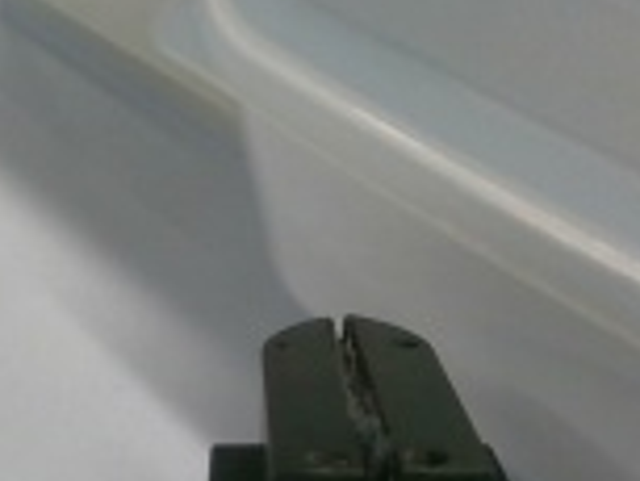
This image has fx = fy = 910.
Find the distance between pixel (x=307, y=374) and the camera. In cm, please.
Answer: 9.9cm.
Find the distance between pixel (x=357, y=441) and the camera. In cm, please.
Answer: 8.4cm.
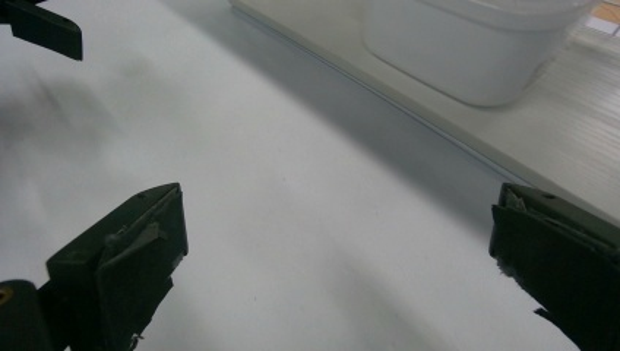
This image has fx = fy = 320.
Find the distance between the tub at (x=474, y=50) and the camera. In cm, please.
Answer: 16.7cm.
Find the distance between pixel (x=484, y=209) and the camera. In cm, please.
Answer: 17.4cm.
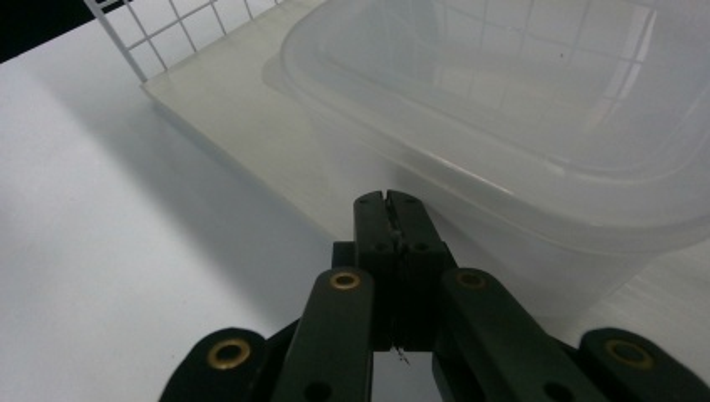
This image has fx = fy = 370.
Find the distance between pixel (x=675, y=293) and the camera. In cm, please.
Answer: 12.3cm.
Find the distance between pixel (x=223, y=37) and the camera. In cm, please.
Answer: 25.7cm.
